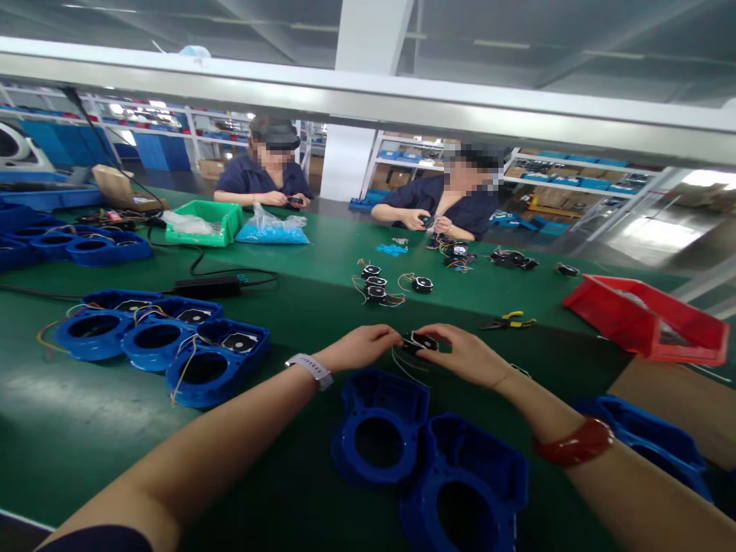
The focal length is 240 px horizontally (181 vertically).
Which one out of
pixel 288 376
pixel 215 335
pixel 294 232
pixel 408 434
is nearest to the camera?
pixel 288 376

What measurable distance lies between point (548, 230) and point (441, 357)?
5.705 meters

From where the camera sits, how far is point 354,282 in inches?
23.69

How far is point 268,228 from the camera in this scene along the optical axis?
738 mm

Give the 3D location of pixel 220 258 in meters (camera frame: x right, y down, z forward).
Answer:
(-0.426, -0.066, 0.645)

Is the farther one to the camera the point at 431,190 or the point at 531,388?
the point at 431,190

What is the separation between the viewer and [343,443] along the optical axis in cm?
24.9

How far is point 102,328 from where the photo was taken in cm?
35.1

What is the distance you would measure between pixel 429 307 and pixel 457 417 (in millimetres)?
324

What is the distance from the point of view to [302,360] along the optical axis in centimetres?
27.4

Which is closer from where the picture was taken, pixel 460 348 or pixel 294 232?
pixel 460 348

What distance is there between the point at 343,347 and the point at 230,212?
66.2 cm

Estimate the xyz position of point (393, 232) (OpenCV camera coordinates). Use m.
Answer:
(0.113, -0.268, 1.144)

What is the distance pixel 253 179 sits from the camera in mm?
1051

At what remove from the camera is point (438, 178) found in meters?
1.029

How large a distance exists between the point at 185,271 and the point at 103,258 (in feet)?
0.546

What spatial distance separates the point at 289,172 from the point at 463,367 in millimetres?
1261

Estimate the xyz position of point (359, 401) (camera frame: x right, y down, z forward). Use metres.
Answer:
(-0.011, 0.206, 0.291)

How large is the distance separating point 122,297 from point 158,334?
0.432ft

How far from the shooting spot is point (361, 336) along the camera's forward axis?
0.314 metres

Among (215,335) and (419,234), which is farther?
(419,234)

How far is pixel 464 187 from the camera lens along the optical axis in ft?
3.529

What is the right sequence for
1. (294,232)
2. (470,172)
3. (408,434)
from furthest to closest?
(470,172)
(294,232)
(408,434)
